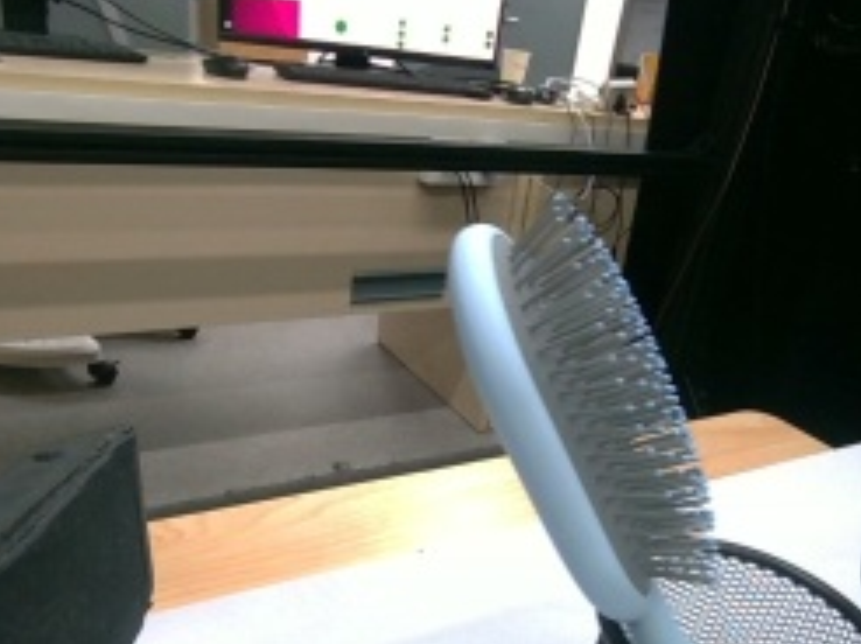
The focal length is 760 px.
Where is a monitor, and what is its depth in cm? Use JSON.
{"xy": [358, 22], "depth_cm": 158.6}
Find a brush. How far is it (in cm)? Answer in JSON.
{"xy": [568, 372], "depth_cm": 18.1}
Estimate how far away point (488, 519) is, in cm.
45.8
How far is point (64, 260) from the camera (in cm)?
123.6
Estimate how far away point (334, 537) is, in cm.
43.0
